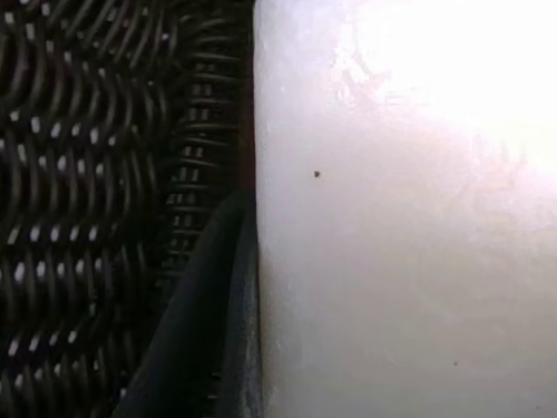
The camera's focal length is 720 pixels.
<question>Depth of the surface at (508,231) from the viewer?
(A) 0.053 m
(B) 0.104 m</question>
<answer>(B)</answer>
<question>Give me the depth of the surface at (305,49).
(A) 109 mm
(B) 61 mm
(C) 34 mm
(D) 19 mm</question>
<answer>(A)</answer>
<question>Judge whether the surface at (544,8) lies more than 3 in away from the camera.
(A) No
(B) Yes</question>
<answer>(B)</answer>
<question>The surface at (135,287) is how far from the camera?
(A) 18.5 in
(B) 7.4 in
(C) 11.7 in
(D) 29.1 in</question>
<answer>(B)</answer>
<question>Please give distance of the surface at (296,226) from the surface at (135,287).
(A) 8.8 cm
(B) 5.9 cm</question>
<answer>(A)</answer>
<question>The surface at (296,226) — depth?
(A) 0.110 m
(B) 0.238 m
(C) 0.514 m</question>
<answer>(A)</answer>
